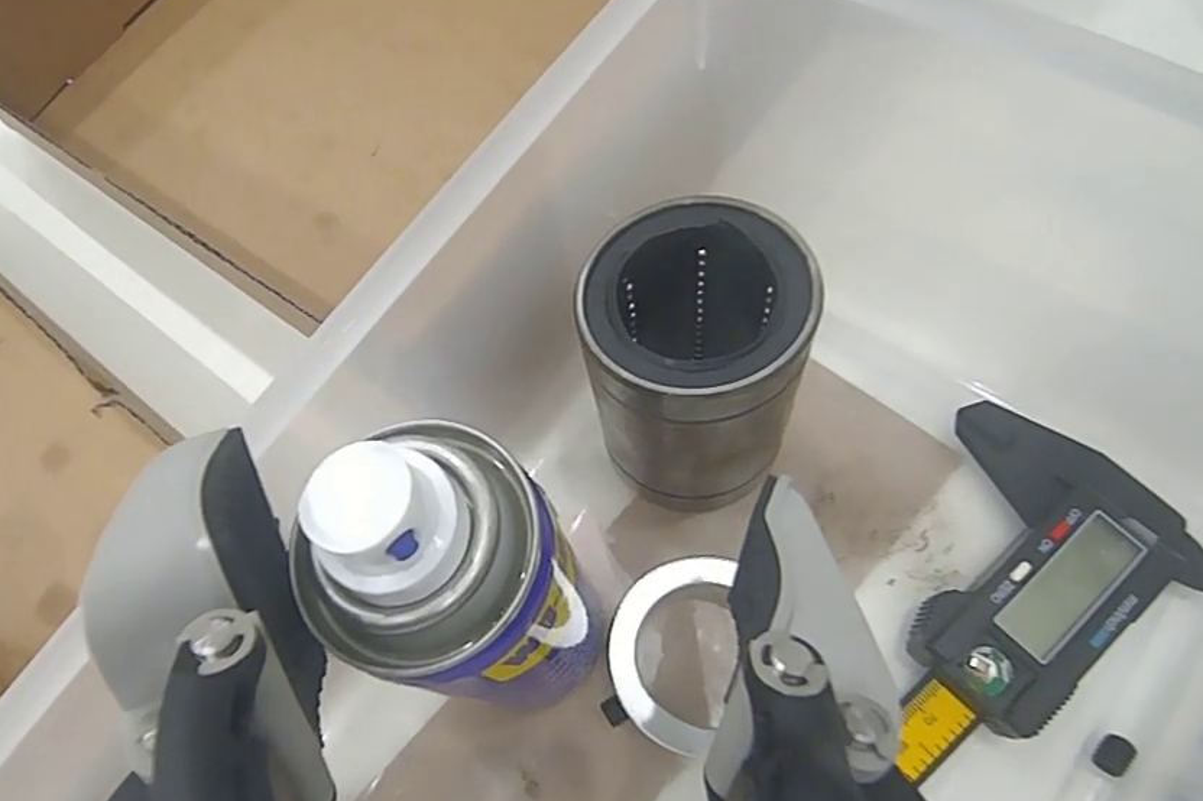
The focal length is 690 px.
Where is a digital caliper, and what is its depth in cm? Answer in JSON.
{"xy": [1056, 593], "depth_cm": 15.9}
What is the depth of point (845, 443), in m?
0.197
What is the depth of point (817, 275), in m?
0.139
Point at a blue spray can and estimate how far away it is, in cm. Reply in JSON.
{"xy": [448, 580], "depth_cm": 10.3}
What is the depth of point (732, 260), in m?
0.156
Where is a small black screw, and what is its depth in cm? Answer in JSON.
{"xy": [1108, 756], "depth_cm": 15.4}
